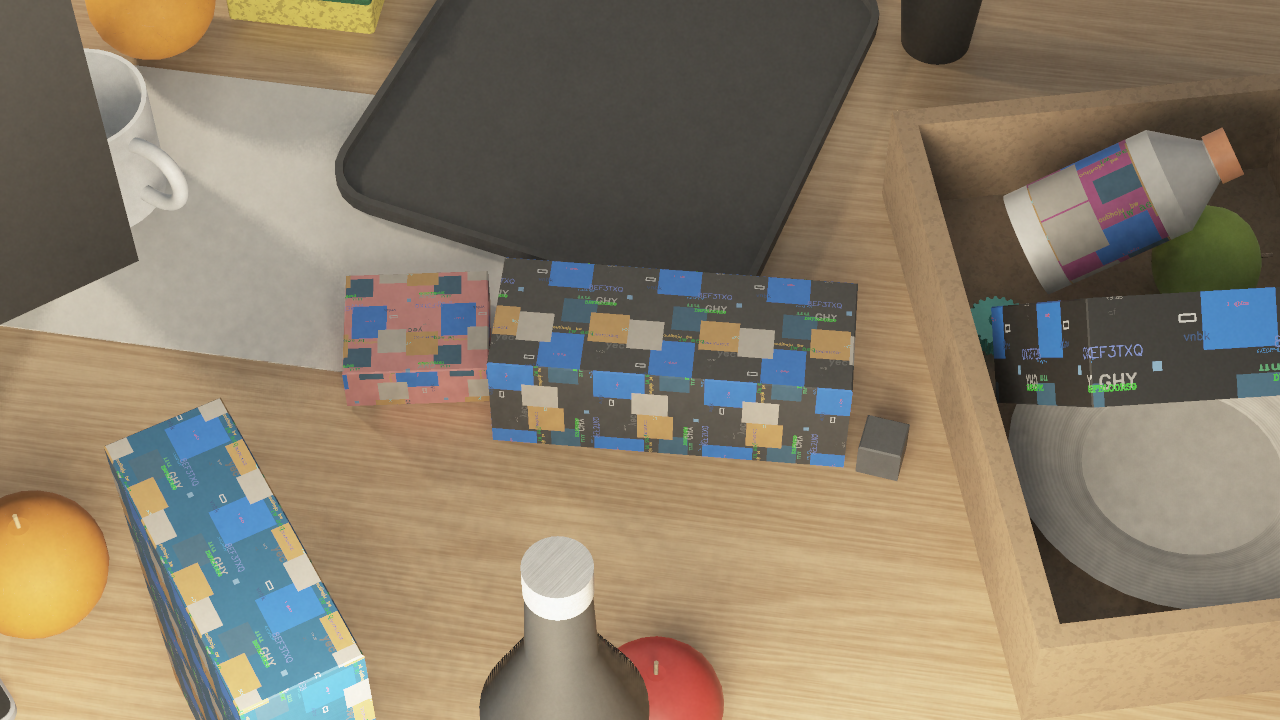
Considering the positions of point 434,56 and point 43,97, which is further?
point 434,56

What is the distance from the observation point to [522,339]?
1316 millimetres

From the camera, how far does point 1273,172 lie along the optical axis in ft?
4.867

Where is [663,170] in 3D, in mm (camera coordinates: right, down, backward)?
(15, -120, -1490)

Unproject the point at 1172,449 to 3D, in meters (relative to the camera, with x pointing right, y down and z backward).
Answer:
(0.307, 0.052, -1.354)

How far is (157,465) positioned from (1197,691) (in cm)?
56.2

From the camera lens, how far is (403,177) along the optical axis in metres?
1.486

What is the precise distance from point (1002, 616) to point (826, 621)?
0.315ft

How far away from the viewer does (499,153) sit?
1.499 meters

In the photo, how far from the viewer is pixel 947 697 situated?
1262 mm

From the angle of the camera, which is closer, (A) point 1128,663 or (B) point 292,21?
(A) point 1128,663

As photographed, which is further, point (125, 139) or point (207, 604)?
point (125, 139)

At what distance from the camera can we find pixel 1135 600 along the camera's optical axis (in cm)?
129.6

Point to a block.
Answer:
[882,447]

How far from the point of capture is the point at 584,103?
5.005ft

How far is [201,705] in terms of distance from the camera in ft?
3.867

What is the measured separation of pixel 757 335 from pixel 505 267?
0.152 meters

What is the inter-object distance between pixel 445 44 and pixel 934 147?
342 mm
